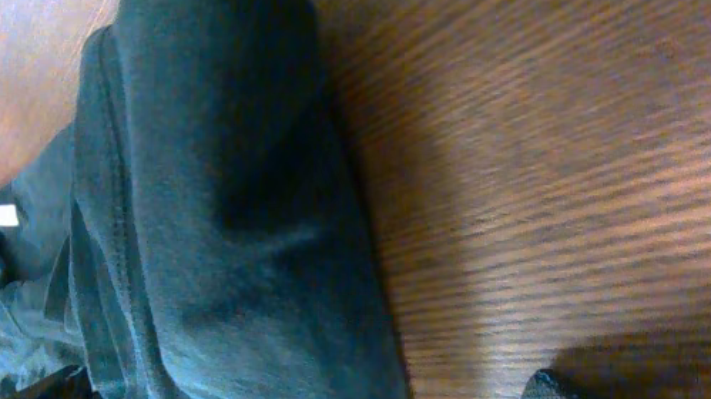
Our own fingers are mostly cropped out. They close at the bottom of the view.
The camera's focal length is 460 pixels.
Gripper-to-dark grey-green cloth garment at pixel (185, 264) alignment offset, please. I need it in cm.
left 2.8 centimetres / up 1.8 centimetres

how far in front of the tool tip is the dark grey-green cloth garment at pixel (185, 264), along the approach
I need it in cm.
around 2.0 centimetres

